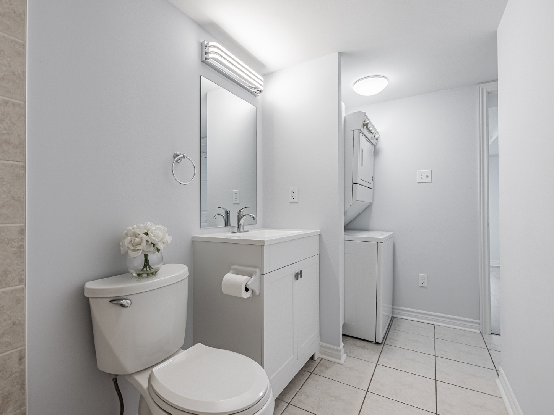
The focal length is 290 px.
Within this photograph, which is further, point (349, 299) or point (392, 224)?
point (392, 224)

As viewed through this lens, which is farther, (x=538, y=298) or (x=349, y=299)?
(x=349, y=299)

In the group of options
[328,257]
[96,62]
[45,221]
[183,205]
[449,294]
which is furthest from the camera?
[449,294]

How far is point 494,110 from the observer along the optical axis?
3.29 meters

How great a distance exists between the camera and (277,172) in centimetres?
227

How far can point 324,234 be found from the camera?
6.87 feet

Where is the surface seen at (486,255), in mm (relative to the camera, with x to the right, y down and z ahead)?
(1730, 396, 2562)

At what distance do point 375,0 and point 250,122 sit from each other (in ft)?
3.43

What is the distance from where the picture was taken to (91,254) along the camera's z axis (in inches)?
44.7

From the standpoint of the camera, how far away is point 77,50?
1095 millimetres

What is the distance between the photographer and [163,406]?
904 millimetres

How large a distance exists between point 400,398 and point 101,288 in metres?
1.64

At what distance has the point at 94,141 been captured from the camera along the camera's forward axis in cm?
115

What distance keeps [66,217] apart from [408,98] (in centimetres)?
298

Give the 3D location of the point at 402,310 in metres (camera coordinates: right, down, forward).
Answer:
(1.19, 0.99, 2.90)

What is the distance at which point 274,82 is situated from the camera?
2313mm

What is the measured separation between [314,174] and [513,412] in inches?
64.7

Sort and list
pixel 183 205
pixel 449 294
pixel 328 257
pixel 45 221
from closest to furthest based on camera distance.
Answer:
pixel 45 221
pixel 183 205
pixel 328 257
pixel 449 294

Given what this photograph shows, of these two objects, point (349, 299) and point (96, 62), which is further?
point (349, 299)

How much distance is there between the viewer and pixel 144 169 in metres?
1.37

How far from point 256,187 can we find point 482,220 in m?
1.91

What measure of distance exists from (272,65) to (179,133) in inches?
42.0

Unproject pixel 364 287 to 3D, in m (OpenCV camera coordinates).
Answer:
(0.68, 0.63, 2.35)
